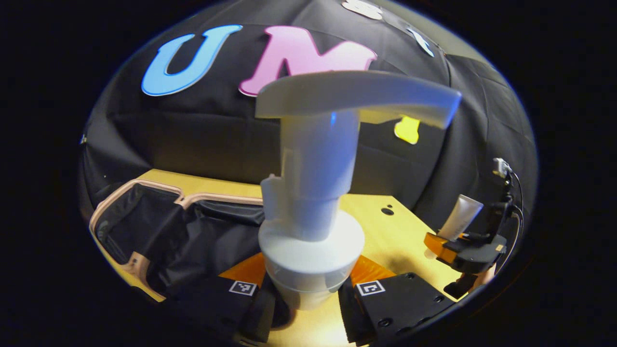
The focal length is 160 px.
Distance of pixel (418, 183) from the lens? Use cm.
around 67.5 centimeters
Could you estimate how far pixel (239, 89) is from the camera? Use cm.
around 31.5 centimeters
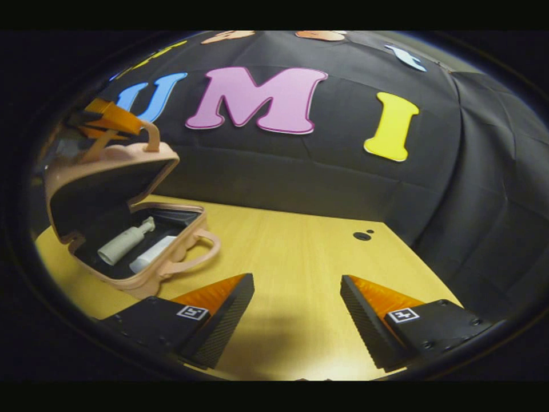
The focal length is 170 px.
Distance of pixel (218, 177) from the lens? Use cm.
around 53.8 centimeters
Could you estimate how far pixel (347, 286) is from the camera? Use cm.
around 11.3 centimeters
